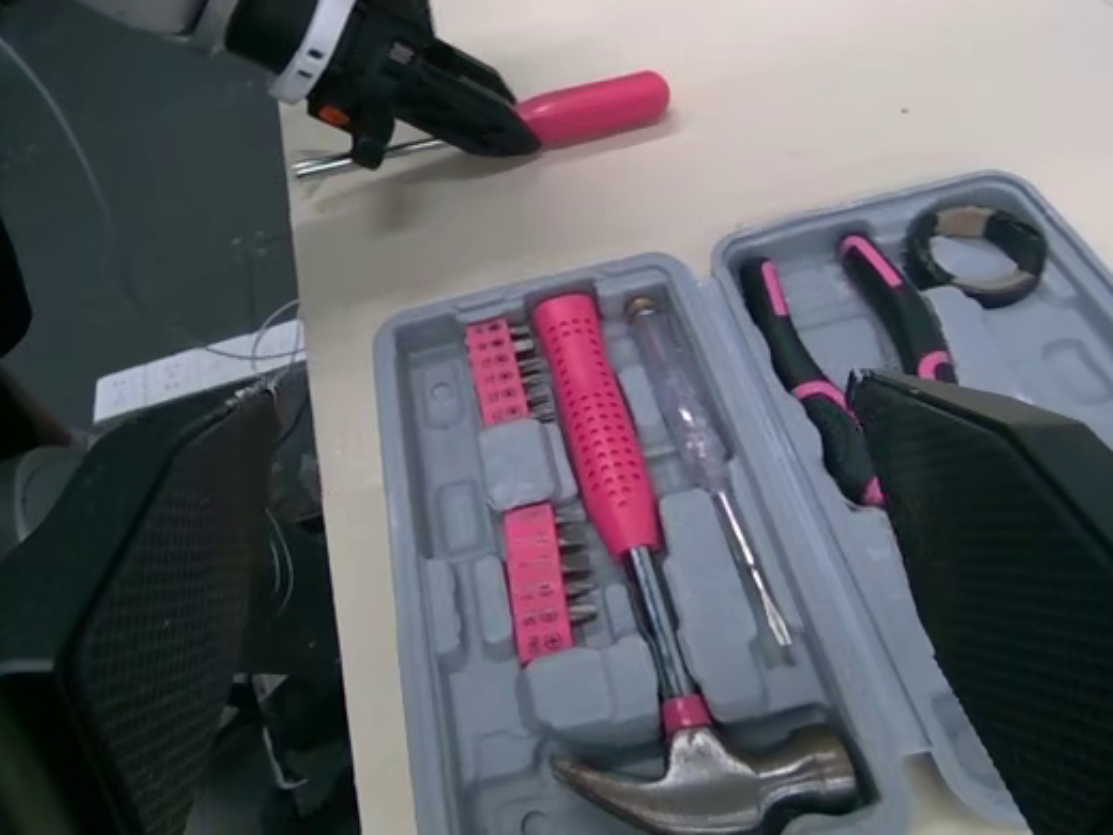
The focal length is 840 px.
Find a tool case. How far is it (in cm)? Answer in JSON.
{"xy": [1075, 347], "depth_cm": 27.6}
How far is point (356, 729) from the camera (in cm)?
25.5
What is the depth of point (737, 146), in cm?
38.1
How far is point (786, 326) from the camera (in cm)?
29.3
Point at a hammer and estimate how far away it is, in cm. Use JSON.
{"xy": [715, 791], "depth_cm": 21.6}
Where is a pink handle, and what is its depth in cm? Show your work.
Location: (604, 450)
Endpoints: (566, 433), (628, 416)
Span in the image = √((628 - 566)² + (433 - 416)²) = 64 px
Physical span ≈ 2.2 cm
Depth = focal length × physical span / span in the image = 840 × 2.2 / 64 = 28.9 cm
